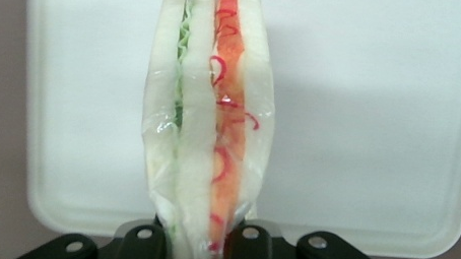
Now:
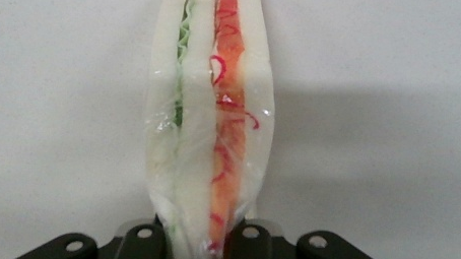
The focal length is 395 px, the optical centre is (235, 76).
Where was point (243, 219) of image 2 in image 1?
on the gripper
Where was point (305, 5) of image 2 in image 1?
[339, 33]
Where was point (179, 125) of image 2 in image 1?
moved
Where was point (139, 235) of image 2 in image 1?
on the gripper
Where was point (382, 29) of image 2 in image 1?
[387, 53]
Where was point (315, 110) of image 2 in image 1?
[338, 101]
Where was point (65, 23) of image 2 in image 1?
hidden
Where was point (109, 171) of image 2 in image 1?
hidden
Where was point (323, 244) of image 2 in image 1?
on the gripper
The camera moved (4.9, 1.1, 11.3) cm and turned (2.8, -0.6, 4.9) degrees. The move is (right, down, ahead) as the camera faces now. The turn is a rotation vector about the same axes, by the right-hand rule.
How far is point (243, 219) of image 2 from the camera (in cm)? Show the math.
In image 1: it moves with the camera, so can't triangulate
Estimated depth ≈ 12.6 cm
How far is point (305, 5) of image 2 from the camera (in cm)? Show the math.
In image 1: (339, 33)
Lens distortion: small
With the camera's turn undone = (339, 33) rotated by (-2.8, 0.6, -4.9) degrees = (340, 43)
Parallax in y = 43 − 5 = 38 px
Pixels from centre = 43 − 76 = -33 px
Depth = (focal length × move down − pixels from centre × move ahead) / parallax = (395 × 1.1 − (-33) × 11.3) / 38 = (434.5 − (-372.9)) / 38 = 807.4 / 38 = 21.2 cm
